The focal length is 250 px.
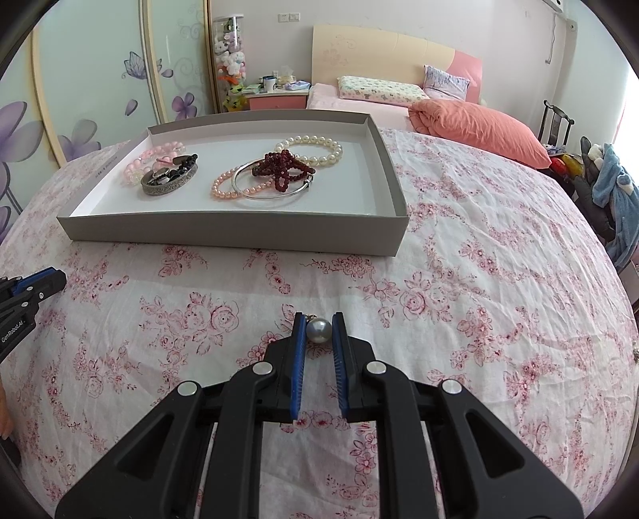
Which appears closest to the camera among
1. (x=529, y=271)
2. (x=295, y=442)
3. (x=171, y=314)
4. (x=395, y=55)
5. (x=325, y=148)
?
(x=295, y=442)

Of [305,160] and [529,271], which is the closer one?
[529,271]

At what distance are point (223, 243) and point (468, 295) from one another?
168 millimetres

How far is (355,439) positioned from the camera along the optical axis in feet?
0.30

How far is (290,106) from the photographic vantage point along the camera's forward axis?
1.59m

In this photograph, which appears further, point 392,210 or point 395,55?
point 395,55

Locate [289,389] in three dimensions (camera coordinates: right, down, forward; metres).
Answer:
(-0.009, 0.039, 0.067)

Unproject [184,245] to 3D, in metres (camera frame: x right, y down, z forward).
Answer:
(-0.099, -0.010, 0.163)

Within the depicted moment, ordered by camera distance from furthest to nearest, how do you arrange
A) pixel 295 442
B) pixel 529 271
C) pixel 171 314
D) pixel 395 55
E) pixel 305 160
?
pixel 395 55, pixel 305 160, pixel 529 271, pixel 171 314, pixel 295 442

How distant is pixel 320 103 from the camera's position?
1301mm

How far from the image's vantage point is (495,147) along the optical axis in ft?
2.64

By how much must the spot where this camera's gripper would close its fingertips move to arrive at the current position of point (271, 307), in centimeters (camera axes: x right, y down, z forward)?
(-2.8, -0.9, 0.6)

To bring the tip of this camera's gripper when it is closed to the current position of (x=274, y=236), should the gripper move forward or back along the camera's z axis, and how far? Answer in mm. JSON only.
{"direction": "forward", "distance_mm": 19}

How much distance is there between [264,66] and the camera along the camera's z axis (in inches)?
61.79

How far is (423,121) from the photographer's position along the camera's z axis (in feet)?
3.37

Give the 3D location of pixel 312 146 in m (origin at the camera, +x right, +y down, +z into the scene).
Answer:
(-0.007, -0.126, 0.257)

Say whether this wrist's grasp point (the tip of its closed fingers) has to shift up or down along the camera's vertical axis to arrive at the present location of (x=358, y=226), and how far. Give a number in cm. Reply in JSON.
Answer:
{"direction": "up", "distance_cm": 5.5}

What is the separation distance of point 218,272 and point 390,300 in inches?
4.29

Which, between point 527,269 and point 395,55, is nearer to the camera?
point 527,269

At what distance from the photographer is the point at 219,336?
0.402ft

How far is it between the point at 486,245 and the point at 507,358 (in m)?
0.10

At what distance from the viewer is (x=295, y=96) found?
151.5 cm

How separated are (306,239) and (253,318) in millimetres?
57

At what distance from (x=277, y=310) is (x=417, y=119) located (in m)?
1.38

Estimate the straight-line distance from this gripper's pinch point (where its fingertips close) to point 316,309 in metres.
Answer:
0.01

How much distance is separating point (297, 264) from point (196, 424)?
4.51 inches

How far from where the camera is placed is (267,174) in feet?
0.69
